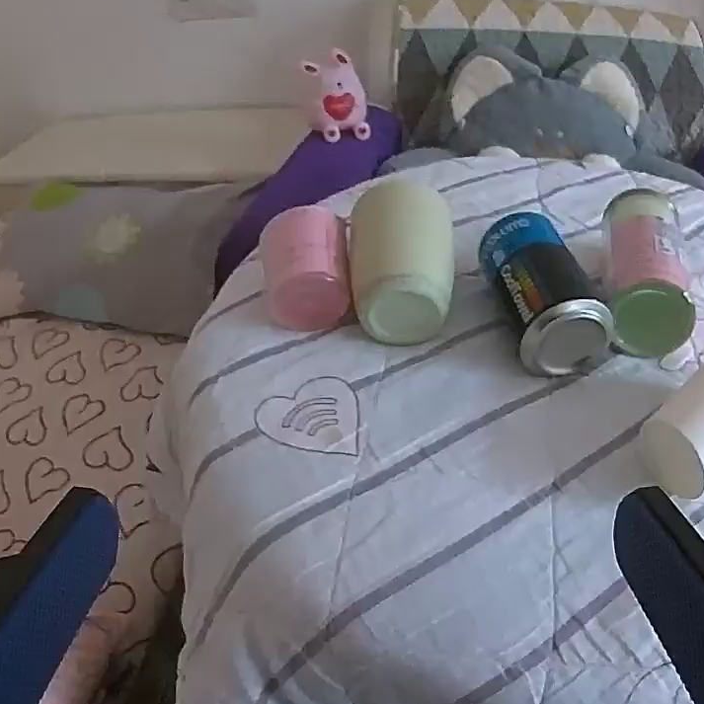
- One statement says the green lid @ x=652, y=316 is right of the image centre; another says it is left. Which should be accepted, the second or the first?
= the first
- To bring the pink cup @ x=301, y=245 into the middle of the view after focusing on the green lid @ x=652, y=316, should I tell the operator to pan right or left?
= left
